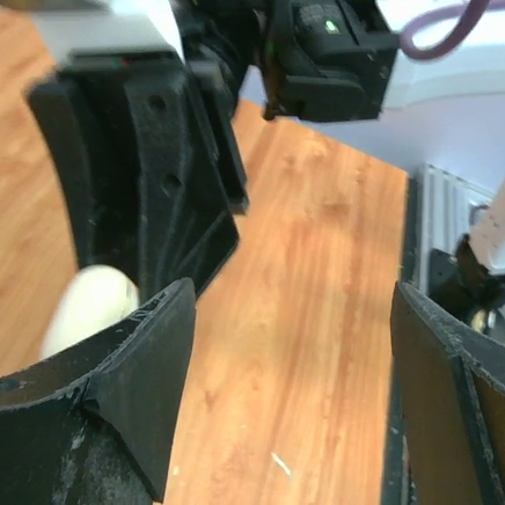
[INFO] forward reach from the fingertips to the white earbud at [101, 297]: 2 centimetres
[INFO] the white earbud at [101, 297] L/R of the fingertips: Left
